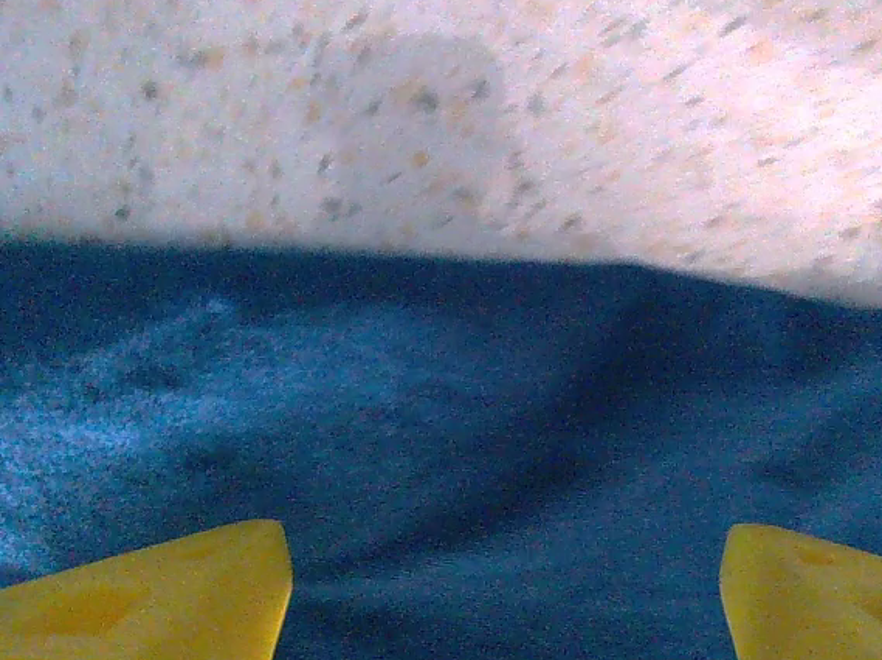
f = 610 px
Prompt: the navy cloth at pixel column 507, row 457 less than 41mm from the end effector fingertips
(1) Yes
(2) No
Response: 1

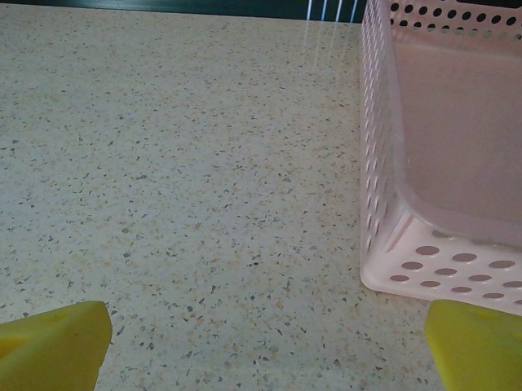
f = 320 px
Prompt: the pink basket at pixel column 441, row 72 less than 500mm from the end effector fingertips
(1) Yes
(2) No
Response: 1

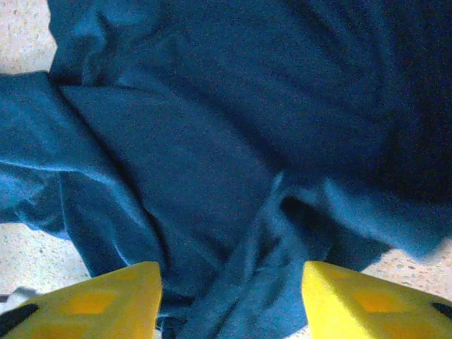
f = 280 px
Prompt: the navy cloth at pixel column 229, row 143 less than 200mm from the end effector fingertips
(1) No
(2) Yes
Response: 2

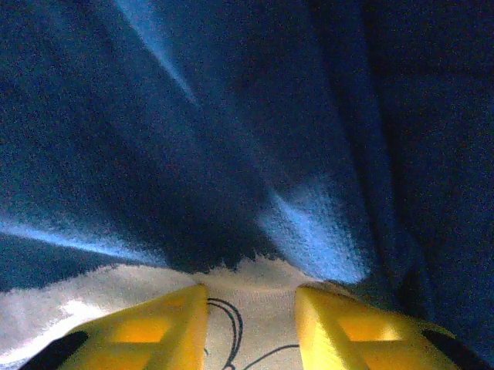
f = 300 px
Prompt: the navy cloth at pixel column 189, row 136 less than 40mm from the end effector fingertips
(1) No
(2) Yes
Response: 1

